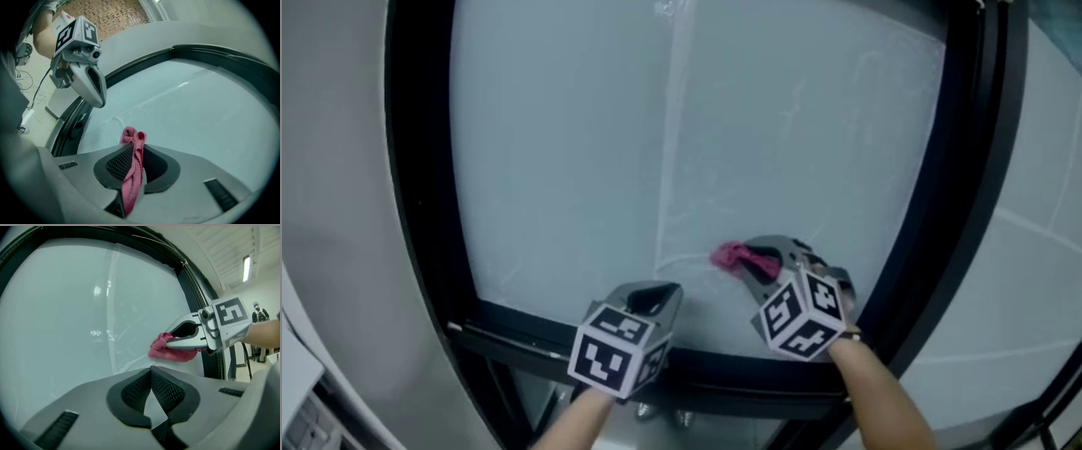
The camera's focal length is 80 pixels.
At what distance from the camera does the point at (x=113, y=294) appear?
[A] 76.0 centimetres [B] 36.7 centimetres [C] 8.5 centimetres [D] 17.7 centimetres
[D] 17.7 centimetres
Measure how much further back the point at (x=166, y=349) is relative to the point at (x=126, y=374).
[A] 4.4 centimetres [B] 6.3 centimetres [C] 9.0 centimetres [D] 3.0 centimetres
[C] 9.0 centimetres
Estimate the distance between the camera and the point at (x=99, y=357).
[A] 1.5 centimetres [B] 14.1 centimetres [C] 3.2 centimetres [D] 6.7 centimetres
[B] 14.1 centimetres
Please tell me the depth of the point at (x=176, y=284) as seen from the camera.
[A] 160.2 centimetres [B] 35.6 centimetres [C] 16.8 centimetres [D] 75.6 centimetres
[B] 35.6 centimetres
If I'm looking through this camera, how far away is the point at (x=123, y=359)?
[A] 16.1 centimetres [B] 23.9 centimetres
[A] 16.1 centimetres
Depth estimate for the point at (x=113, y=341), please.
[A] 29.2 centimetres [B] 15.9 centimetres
[B] 15.9 centimetres
